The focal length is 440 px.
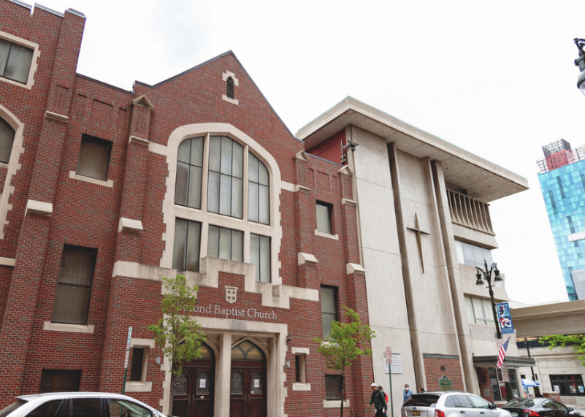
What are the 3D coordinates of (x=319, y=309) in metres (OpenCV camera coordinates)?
(1.28, 4.85, 21.54)

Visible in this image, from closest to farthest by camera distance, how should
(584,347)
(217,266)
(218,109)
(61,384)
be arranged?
(61,384)
(217,266)
(218,109)
(584,347)

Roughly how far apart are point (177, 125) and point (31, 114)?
5822 millimetres

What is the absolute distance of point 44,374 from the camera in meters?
14.0

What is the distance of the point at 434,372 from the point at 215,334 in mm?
14372

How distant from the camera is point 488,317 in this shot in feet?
109

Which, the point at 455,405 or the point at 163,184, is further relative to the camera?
the point at 163,184

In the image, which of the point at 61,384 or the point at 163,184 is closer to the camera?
the point at 61,384

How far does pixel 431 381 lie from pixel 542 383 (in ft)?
135

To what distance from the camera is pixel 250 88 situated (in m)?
23.5

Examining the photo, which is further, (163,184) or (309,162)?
(309,162)

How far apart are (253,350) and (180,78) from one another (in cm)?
1283

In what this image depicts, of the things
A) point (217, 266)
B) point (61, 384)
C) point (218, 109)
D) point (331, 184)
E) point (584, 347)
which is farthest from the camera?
point (584, 347)

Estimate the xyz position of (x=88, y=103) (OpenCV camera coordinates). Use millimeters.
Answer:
(-8233, -4237, 17430)

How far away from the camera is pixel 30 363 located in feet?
44.5

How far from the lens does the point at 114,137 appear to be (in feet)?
58.0

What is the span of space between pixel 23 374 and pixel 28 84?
10.4 meters

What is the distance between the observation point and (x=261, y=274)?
20.6 meters

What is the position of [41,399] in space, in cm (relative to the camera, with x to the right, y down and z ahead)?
(-485, 368, 834)

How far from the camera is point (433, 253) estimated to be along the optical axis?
99.2ft

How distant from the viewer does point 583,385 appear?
52.7m

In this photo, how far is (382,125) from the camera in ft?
93.1

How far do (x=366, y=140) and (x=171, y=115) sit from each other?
13.8 m
